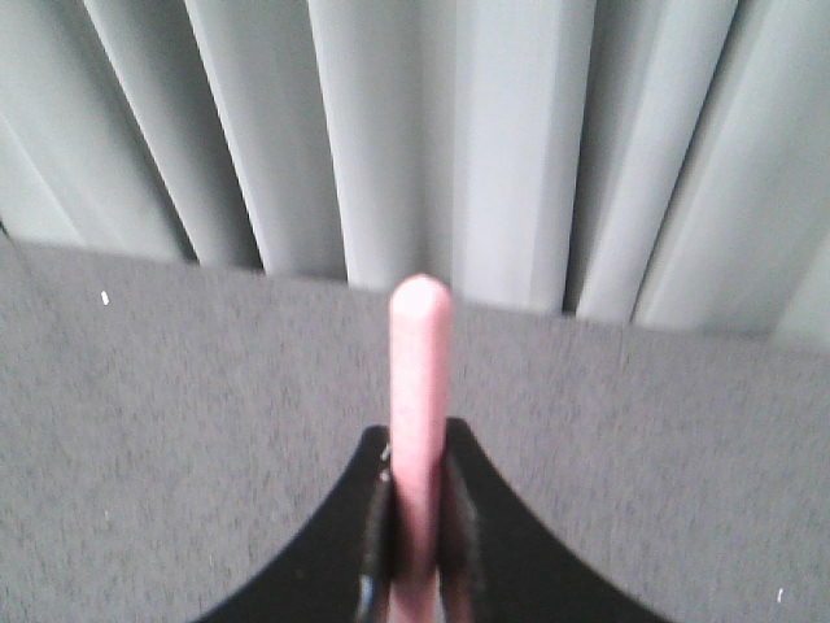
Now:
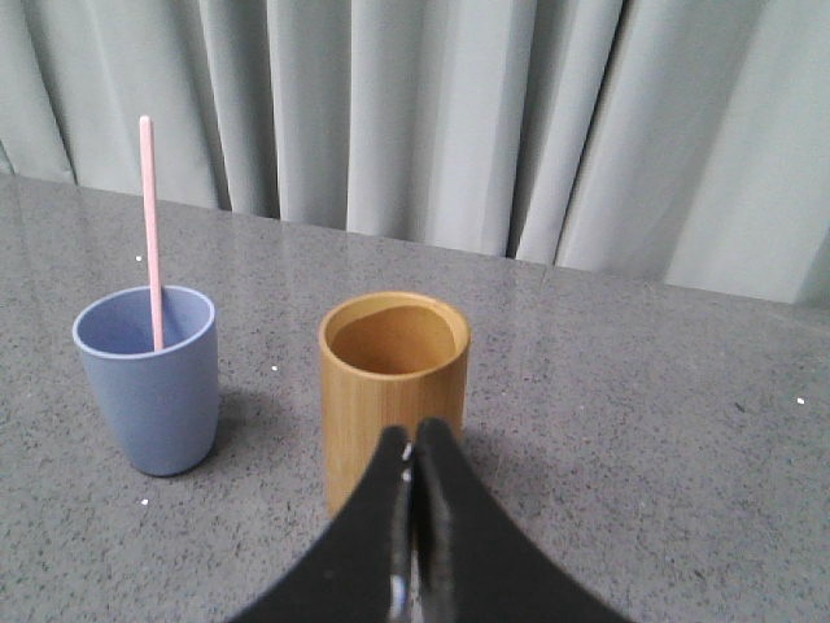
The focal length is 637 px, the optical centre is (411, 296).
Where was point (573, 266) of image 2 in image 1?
[658, 326]
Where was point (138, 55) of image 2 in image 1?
[24, 79]
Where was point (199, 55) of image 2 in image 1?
[109, 66]
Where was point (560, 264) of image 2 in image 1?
[640, 323]
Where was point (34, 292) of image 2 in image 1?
out of view
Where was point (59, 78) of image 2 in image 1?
out of view
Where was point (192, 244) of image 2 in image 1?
[145, 334]
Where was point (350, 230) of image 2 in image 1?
[353, 283]
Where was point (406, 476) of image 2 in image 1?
on the gripper
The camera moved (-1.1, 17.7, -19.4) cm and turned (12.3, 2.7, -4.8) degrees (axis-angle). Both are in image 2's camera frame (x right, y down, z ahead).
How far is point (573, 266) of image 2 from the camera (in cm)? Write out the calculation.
Match in image 1: (658, 326)
Lens distortion: small
Corrected for the turn = (658, 326) rotated by (-12.3, -2.7, 4.8) degrees = (623, 485)
Parallax in y = 485 - 266 = 219 px
Pixels from centre = 485 - 296 = 189 px
Depth = (focal length × move down - pixels from centre × move ahead) / parallax = (637 × 17.7 - 189 × (-19.4)) / 219 = (11274.9 - (-3666.6)) / 219 = 14941.5 / 219 = 68.2 cm
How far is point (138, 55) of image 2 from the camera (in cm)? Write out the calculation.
Match in image 1: (24, 79)
Lens distortion: small
Corrected for the turn = (24, 79) rotated by (-12.3, -2.7, 4.8) degrees = (18, 188)
Parallax in y = 188 - 55 = 133 px
Pixels from centre = 188 - 296 = -108 px
Depth = (focal length × move down - pixels from centre × move ahead) / parallax = (637 × 17.7 - (-108) × (-19.4)) / 133 = (11274.9 - 2095.2) / 133 = 9179.7 / 133 = 69.0 cm
